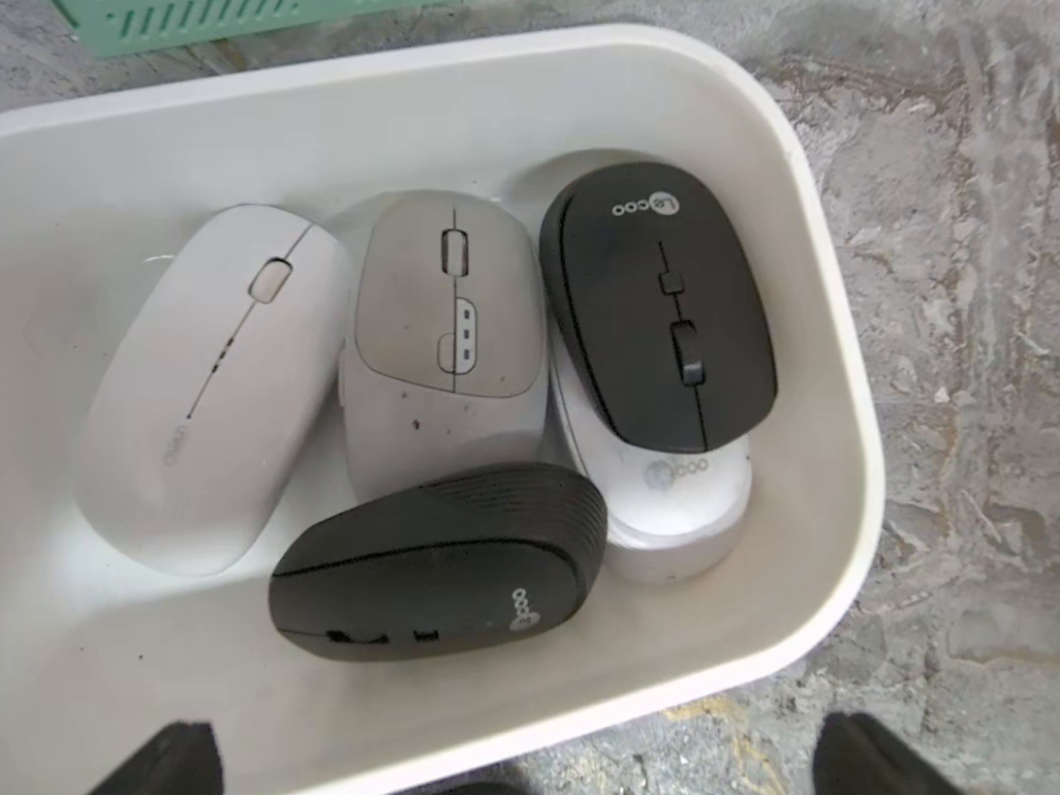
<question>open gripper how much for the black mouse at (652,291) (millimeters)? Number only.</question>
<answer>59</answer>
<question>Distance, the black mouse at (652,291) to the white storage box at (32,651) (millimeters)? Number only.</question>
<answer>195</answer>
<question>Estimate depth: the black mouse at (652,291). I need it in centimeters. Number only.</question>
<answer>18.7</answer>
